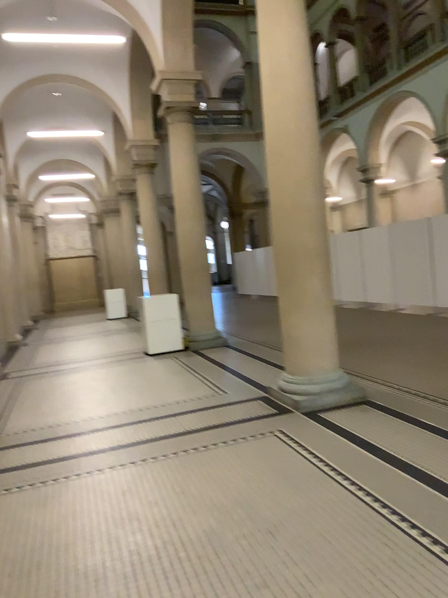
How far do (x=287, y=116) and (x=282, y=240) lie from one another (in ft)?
3.65

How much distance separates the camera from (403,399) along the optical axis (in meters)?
4.47

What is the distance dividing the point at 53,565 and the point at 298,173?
3595mm

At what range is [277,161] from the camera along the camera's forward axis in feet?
15.0

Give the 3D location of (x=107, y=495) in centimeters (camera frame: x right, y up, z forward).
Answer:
(-76, -128, 323)

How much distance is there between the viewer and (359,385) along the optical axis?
189 inches

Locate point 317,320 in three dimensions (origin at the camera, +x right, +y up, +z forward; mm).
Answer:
(864, -213, 4664)

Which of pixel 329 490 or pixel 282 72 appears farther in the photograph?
pixel 282 72

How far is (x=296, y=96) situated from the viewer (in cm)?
451

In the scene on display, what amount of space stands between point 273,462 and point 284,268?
75.2 inches

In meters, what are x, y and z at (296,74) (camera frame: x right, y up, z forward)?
(0.65, 2.01, 4.52)

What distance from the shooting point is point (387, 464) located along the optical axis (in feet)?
10.7

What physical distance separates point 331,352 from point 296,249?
1022 millimetres

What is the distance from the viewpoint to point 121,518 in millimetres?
2895

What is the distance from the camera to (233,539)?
2.55m

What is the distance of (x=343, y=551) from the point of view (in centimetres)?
237

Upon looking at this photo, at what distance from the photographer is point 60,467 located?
3.81 metres

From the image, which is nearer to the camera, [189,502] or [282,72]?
[189,502]

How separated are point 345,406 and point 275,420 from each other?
0.65m

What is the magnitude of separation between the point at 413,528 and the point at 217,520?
1020mm
